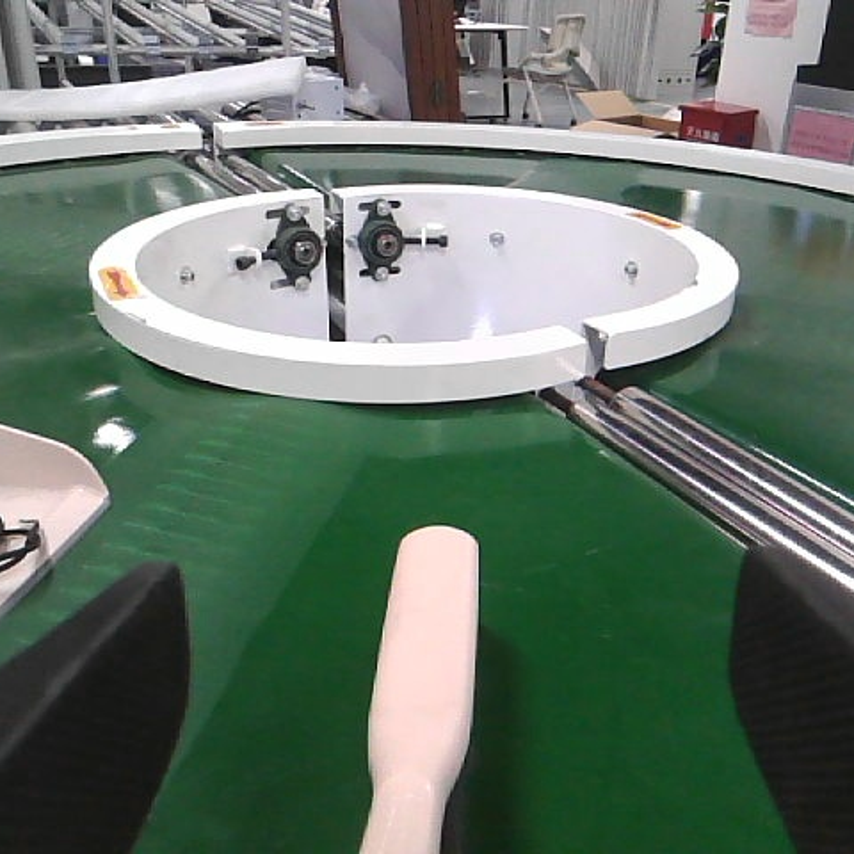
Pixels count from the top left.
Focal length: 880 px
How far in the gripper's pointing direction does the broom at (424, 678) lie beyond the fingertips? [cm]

16.6 cm.

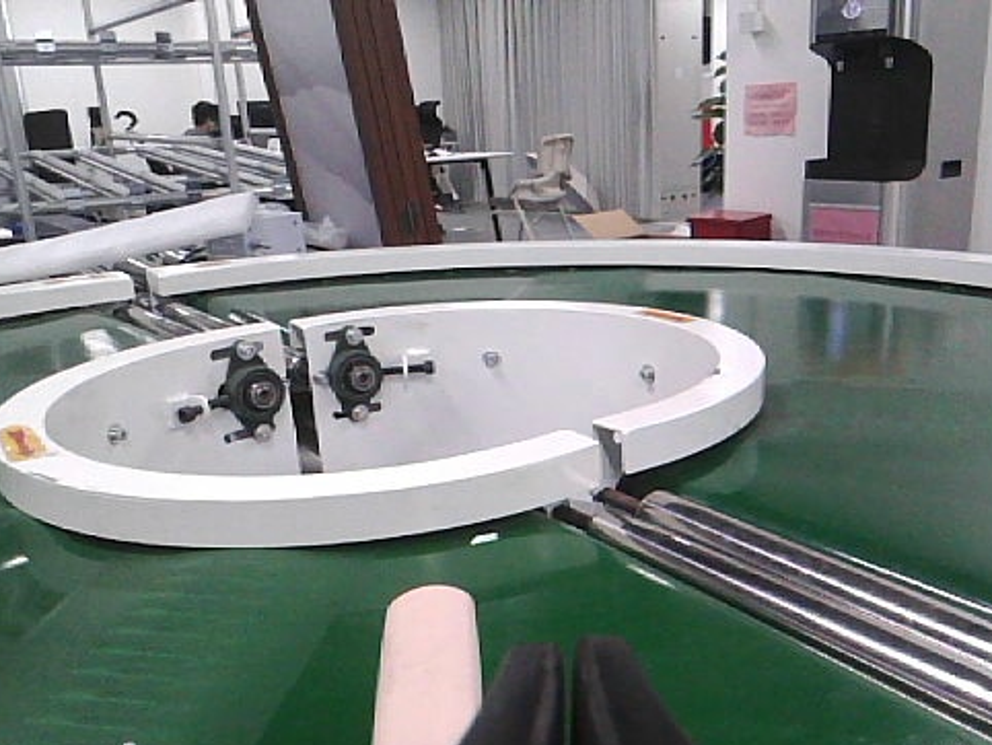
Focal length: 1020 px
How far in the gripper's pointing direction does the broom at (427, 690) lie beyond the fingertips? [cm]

20.7 cm.

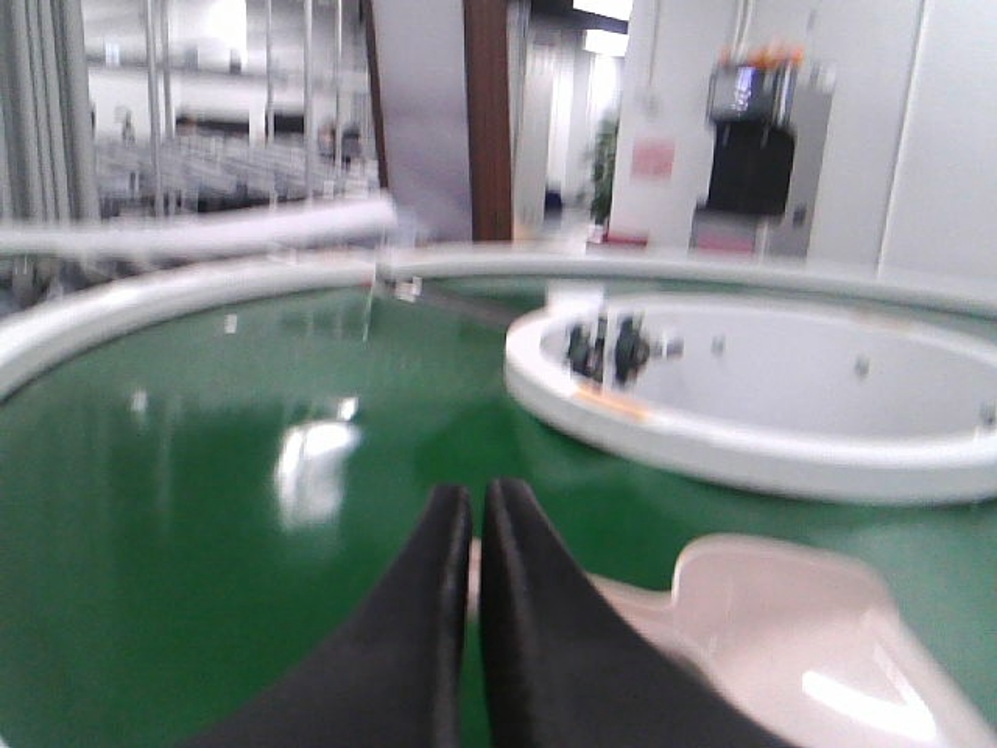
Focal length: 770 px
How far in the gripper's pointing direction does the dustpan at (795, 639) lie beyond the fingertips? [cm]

23.5 cm.

